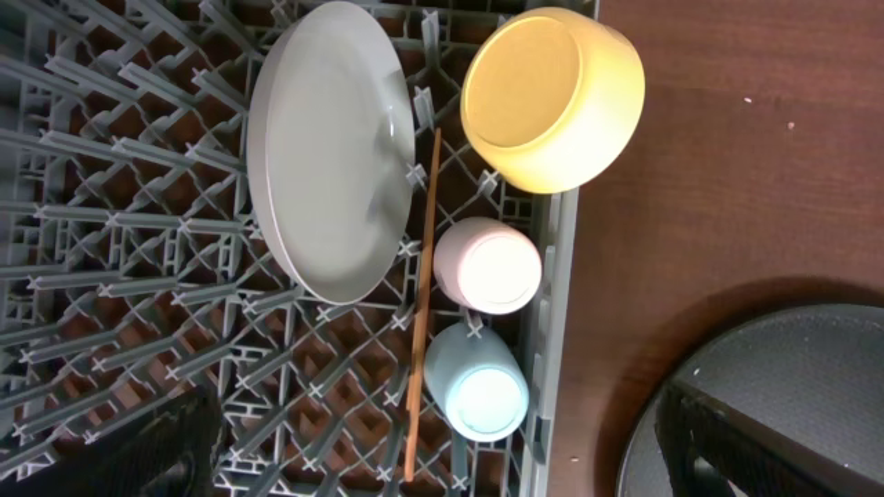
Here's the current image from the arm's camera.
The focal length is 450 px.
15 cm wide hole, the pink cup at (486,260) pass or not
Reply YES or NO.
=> YES
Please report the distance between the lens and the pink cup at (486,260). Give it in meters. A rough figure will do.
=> Maybe 0.29 m.
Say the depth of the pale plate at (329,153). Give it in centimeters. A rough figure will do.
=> Roughly 29 cm from the viewpoint.
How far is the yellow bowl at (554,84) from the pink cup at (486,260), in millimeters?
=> Roughly 114 mm.
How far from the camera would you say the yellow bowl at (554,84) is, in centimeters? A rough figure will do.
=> Its depth is about 26 cm.
